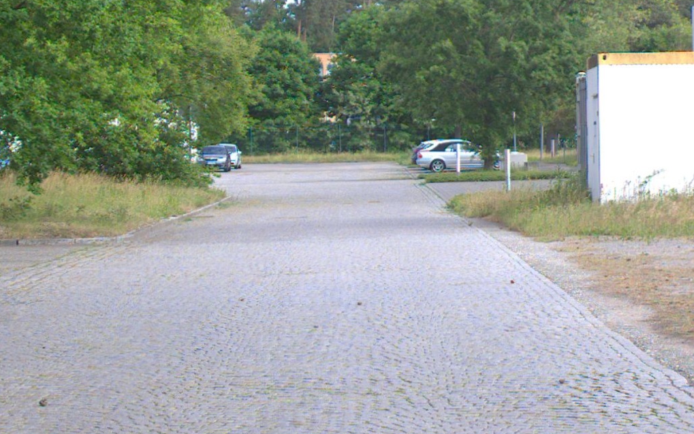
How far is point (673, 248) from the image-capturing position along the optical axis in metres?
29.5

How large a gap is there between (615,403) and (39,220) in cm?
2684

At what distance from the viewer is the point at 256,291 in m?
23.3

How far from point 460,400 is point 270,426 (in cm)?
158

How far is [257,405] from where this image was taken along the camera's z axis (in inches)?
534

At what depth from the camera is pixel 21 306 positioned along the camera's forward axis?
22432mm

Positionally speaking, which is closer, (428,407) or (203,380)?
(428,407)

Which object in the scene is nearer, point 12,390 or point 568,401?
point 568,401

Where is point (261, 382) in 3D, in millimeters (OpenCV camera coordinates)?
(-536, 1032, 14721)

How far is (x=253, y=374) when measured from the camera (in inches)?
599

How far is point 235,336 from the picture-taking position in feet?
59.6

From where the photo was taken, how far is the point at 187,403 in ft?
44.8

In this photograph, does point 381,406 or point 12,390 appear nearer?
point 381,406

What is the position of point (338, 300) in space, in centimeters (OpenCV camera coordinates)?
(-7, 77, 2163)

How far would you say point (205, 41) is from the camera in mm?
64150

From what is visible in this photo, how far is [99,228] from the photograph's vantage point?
126 feet

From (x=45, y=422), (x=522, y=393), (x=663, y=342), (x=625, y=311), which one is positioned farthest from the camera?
(x=625, y=311)

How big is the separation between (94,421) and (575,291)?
1011cm

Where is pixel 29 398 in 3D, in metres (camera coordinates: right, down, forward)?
(-1.90, 1.08, 14.09)

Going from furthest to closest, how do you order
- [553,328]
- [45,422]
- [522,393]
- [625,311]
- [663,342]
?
[625,311] > [553,328] > [663,342] > [522,393] > [45,422]

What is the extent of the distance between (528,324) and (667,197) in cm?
1794

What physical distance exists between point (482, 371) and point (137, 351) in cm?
323

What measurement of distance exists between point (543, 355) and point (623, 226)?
63.0 feet
